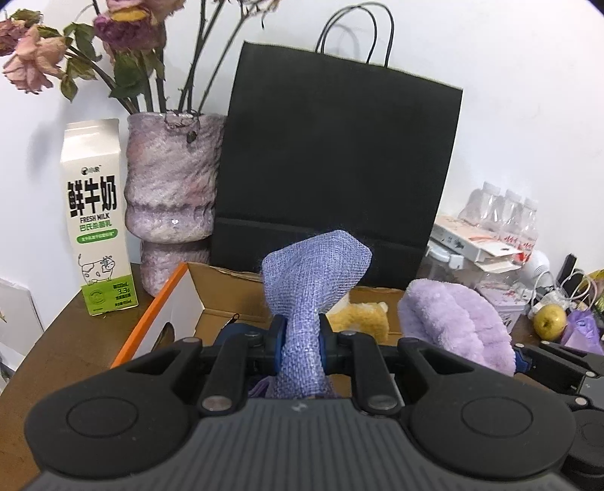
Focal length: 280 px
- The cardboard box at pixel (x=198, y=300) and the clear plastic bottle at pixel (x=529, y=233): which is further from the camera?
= clear plastic bottle
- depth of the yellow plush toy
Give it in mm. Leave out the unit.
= 296
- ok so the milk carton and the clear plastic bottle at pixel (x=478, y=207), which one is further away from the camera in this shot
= clear plastic bottle
